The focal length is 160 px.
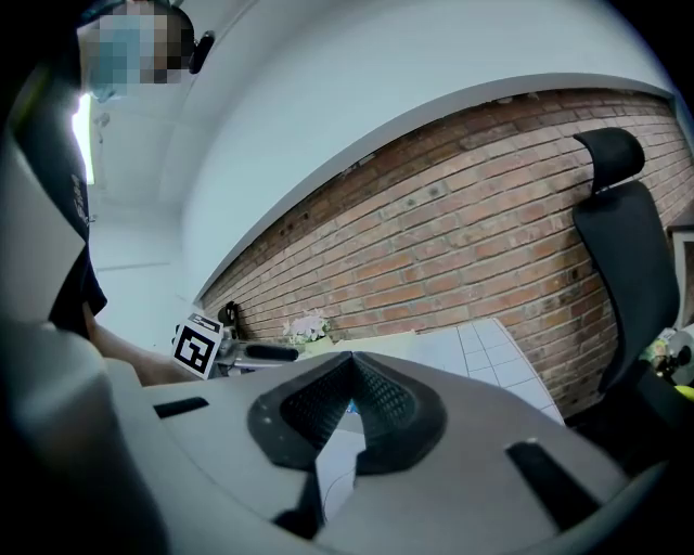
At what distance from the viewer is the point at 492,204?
39.7 centimetres

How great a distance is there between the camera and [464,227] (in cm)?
45.4

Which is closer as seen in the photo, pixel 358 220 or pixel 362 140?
pixel 362 140

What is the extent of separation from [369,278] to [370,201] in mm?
299

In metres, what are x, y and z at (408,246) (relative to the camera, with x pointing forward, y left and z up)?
(0.550, -0.202, 0.096)

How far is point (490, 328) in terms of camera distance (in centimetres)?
37.3

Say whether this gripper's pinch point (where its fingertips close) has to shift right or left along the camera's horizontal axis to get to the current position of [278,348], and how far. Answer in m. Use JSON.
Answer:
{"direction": "left", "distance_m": 0.121}

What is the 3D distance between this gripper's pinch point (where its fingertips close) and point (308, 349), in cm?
58.6

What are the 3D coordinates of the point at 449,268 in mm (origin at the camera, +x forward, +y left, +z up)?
(491, -325, 19)

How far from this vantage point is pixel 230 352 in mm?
206

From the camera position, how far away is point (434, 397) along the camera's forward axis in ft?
0.16

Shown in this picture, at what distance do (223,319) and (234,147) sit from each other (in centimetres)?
134.0

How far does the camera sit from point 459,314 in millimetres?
486

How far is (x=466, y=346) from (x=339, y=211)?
2.135 ft

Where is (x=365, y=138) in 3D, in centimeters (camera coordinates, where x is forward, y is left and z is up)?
(44.3, -5.0, 44.3)

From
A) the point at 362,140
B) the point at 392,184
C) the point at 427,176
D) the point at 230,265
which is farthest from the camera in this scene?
the point at 230,265

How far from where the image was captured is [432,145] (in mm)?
456

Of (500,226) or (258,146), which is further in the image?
(258,146)

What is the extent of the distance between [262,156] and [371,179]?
0.58 m

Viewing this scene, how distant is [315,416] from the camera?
6.3 cm

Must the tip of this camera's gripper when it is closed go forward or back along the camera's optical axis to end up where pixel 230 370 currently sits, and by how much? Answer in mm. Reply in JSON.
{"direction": "forward", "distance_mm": 79}

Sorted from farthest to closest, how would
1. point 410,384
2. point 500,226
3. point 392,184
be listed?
point 392,184 → point 500,226 → point 410,384

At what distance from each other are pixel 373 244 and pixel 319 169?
34.8 centimetres

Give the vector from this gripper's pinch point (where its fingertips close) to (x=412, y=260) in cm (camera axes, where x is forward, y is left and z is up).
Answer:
(44.2, -22.3, 10.0)

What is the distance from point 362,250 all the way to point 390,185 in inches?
10.55

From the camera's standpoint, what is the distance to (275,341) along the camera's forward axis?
1.02 metres

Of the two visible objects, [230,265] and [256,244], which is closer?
[256,244]
